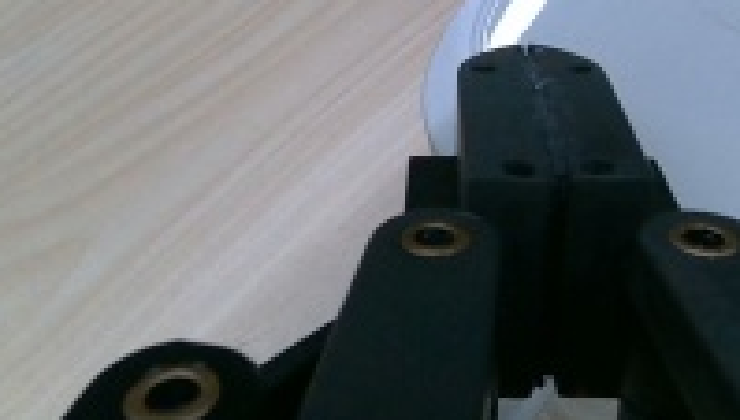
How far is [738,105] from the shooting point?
10.6cm

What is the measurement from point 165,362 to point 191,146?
0.203 metres

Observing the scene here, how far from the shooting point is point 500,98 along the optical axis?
0.099m

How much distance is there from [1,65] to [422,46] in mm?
144

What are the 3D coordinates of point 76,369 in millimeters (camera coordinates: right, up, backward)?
(-77, -41, -231)

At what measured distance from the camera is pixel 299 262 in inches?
9.44

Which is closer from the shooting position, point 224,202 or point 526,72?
point 526,72

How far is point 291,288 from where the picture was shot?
23.6 cm

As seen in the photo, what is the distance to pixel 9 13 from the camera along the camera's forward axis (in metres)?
0.301

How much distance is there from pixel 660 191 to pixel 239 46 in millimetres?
221

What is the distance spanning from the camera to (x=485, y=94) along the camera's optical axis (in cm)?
10.0

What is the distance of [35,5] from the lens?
30.2 cm

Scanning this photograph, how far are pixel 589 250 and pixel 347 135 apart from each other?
18.2 centimetres

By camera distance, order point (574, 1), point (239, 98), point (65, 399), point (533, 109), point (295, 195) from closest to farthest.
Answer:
point (533, 109) < point (574, 1) < point (65, 399) < point (295, 195) < point (239, 98)

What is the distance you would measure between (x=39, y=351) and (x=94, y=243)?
3.3cm

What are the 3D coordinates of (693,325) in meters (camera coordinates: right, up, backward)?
(0.026, -0.009, -0.064)

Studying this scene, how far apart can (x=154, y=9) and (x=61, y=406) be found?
14.2 cm

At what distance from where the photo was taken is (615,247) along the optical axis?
3.26 inches

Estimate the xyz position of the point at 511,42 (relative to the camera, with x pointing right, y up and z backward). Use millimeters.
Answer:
(21, 25, -119)

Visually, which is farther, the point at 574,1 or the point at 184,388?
the point at 574,1

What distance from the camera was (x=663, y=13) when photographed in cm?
11.7

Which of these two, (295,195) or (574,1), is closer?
(574,1)

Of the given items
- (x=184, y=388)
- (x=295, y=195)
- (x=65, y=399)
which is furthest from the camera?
(x=295, y=195)
